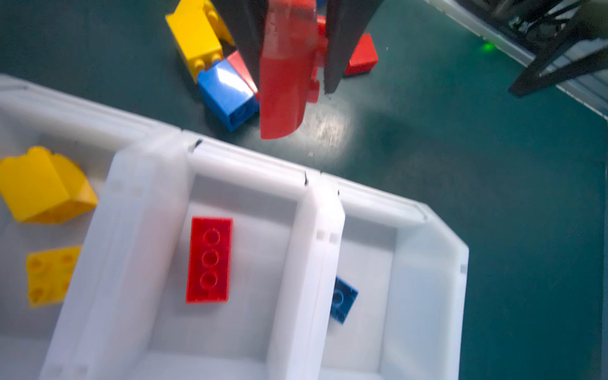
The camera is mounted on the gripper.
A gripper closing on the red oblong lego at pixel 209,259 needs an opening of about 33 millimeters.
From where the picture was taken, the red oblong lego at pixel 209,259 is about 176 millimeters away.
